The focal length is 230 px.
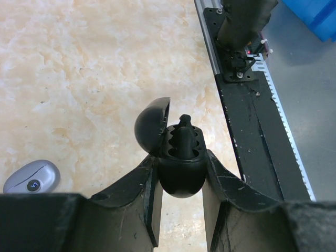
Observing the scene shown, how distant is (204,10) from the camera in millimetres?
509

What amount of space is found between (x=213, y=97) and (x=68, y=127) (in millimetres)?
257

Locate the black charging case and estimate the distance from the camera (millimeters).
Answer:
[181,170], 100 millimeters

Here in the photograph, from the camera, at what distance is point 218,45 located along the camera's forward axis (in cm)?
47.0

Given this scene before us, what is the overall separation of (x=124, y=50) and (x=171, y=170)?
376 millimetres

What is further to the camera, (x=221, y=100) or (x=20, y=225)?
(x=221, y=100)

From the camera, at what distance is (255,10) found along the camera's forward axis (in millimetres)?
352

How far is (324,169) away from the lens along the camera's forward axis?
0.412 meters

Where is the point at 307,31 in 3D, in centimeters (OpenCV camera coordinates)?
(36.7, -24.8, 57.0)

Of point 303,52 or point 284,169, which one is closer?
point 284,169

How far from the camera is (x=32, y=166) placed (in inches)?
11.73

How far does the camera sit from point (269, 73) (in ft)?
1.579

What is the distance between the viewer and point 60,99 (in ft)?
1.206

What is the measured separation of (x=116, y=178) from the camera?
33.8 cm

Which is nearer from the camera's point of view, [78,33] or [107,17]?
[78,33]

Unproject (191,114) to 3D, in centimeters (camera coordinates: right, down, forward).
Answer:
(4.3, -2.0, 40.5)

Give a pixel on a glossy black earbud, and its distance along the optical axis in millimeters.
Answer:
(185, 139), 106 millimeters

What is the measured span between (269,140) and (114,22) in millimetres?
376

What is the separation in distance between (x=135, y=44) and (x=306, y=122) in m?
0.378
